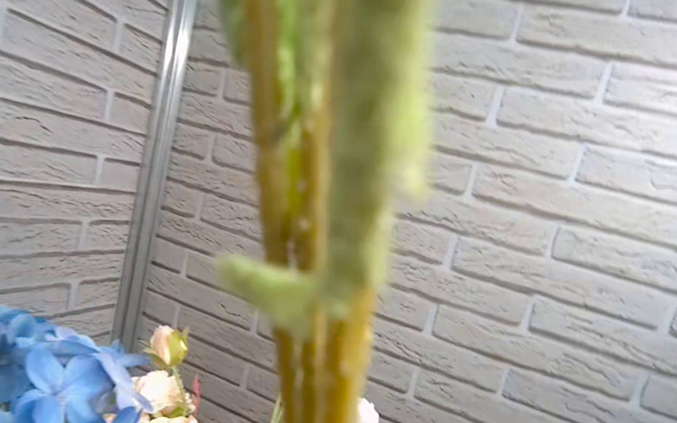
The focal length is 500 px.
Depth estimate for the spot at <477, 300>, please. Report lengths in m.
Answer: 0.695 m.
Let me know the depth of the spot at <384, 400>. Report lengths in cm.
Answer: 73.3 cm.
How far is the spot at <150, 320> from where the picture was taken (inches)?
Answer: 34.2 in.
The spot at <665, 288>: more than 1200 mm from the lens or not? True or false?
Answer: False.
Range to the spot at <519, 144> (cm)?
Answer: 68.2 cm.
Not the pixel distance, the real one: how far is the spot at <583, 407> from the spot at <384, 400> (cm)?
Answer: 27.0 cm.
